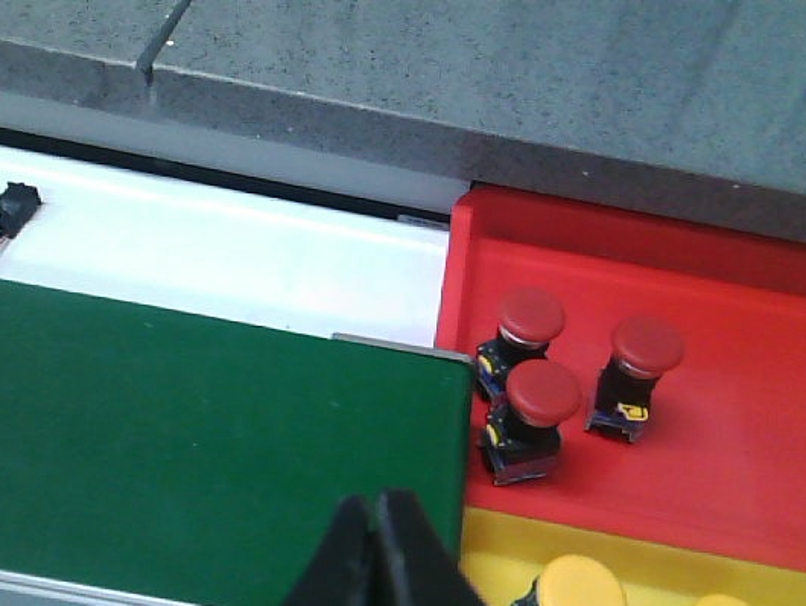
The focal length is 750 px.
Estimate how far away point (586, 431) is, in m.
0.45
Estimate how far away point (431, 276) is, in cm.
52.6
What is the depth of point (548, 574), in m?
0.32
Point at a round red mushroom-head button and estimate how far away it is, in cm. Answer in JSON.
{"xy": [543, 387], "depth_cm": 37.6}
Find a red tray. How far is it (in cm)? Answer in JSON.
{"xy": [742, 468], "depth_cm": 44.9}
